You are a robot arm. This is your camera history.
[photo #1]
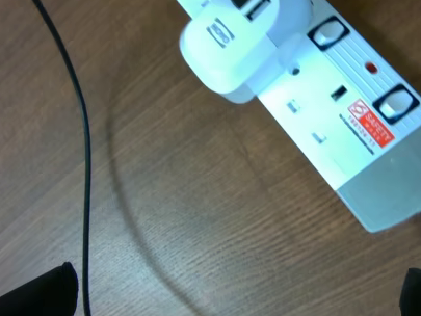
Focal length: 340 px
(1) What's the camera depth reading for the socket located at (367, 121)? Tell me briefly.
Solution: 0.167 metres from the camera.
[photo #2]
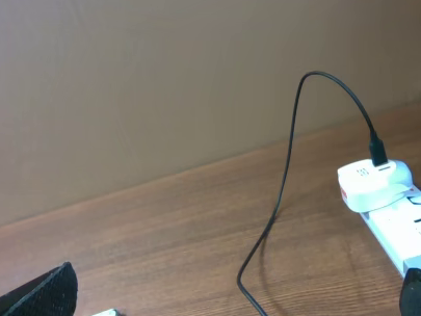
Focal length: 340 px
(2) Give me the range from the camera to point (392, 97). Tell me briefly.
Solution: About 0.563 metres.
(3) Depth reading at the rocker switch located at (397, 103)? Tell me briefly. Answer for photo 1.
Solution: 0.165 metres from the camera.
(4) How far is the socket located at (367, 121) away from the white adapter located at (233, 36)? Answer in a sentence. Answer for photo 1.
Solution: I'd say 0.080 metres.
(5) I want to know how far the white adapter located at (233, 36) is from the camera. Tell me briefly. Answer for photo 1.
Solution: Maybe 0.165 metres.
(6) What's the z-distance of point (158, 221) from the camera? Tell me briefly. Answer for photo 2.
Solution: About 0.517 metres.
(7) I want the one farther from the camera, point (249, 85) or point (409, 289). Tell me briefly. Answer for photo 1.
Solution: Point (249, 85), I'd say.
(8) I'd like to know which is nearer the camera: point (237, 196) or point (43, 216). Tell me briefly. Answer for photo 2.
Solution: Should be point (237, 196).
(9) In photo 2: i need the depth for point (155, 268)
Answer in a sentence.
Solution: That's 0.419 metres.
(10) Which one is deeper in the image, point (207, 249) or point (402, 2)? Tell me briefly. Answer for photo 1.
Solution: point (207, 249)
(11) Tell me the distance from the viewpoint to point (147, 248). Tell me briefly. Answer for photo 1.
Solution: About 0.248 metres from the camera.
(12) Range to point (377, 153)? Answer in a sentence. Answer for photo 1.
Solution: That's 0.164 metres.
